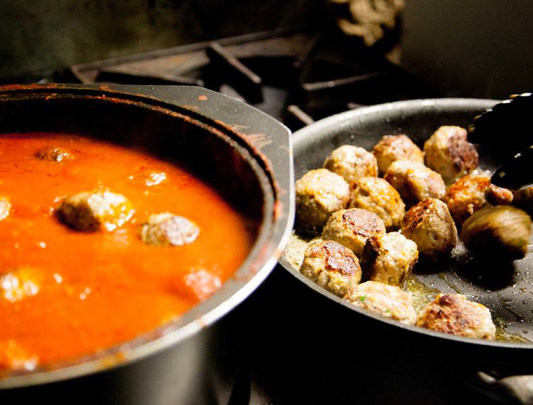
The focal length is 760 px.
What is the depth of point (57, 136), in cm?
45.7
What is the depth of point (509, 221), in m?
0.495
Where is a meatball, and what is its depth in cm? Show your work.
Pixel: (457, 317)
Edge pixels: (422, 310), (495, 327)
Size in the image = √((495 - 422)² + (327 - 310)²) = 75 px
True size ≈ 4.2 cm
Depth = focal length · true size / size in the image = 760 · 4.2 / 75 = 42.6 cm
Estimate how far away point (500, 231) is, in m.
0.491
